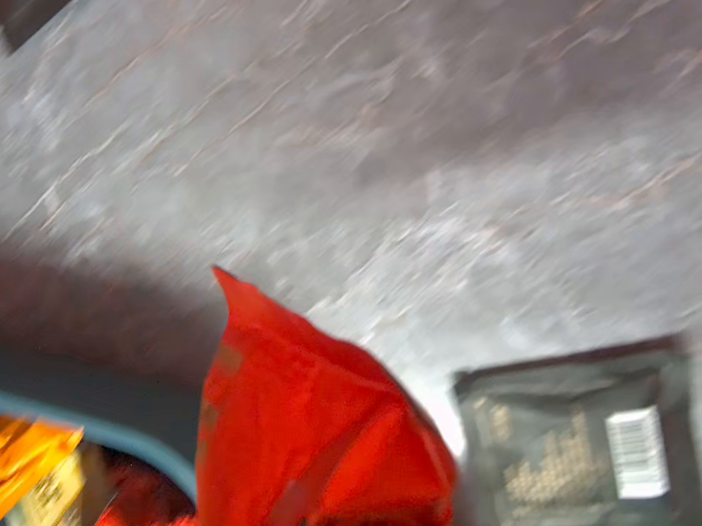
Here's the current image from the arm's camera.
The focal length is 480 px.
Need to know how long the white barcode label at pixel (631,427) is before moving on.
3.6 cm.

